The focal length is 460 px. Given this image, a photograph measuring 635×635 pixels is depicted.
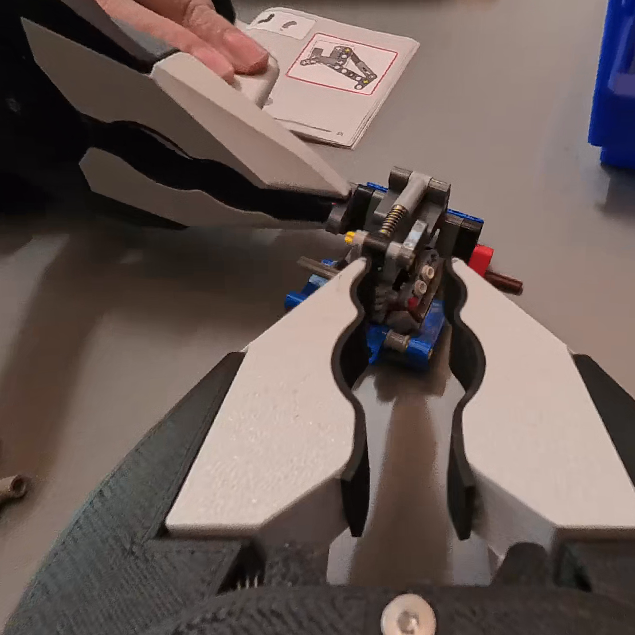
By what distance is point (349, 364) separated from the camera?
10.1 cm

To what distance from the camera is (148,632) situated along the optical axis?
55 millimetres

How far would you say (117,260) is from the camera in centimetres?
25.8

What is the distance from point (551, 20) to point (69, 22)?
27.1cm

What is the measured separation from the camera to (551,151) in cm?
21.2

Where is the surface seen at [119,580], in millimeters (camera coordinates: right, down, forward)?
(-23, 32, 64)

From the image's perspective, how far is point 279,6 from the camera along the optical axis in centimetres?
32.4

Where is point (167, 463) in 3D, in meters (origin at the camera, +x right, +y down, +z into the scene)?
(-0.021, 0.022, 0.078)

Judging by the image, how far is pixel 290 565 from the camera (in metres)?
0.061

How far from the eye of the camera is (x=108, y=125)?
0.177 metres

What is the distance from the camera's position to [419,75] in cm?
27.1

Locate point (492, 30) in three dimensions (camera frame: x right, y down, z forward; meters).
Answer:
(0.115, -0.186, 0.275)

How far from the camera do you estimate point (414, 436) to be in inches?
6.53
